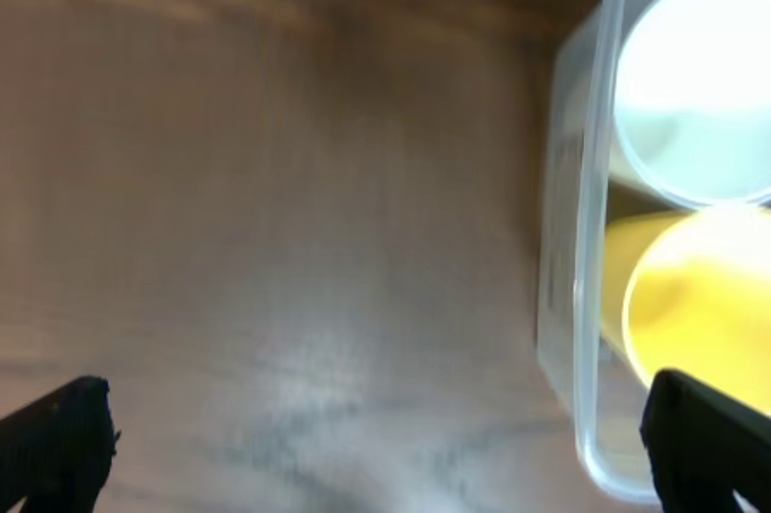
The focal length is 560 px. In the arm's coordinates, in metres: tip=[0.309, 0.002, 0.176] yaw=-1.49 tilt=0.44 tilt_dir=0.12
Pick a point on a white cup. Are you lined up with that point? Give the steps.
White cup: at (722, 84)
Where the gripper would land: (369, 265)
Offset right in the image ≈ 0.120 m
Offset up in the image ≈ 0.076 m
Image right, in the arm's axes = (cos(yaw), sin(yaw)) = (cos(-1.49), sin(-1.49)) = (0.081, -0.997)
Image up, in the arm's axes = (-sin(yaw), cos(yaw)) = (0.997, 0.081)
Move = offset right · image right + offset up · image up = 0.120 · (0.081, -0.997) + 0.076 · (0.997, 0.081) = (0.085, -0.113) m
Target = tip + move = (0.309, 0.002) + (0.085, -0.113) = (0.394, -0.111) m
Distance to move = √(0.085² + (-0.113)²) = 0.141 m
Lined up (within 0.02 m)? 0.141 ≥ 0.02, so no
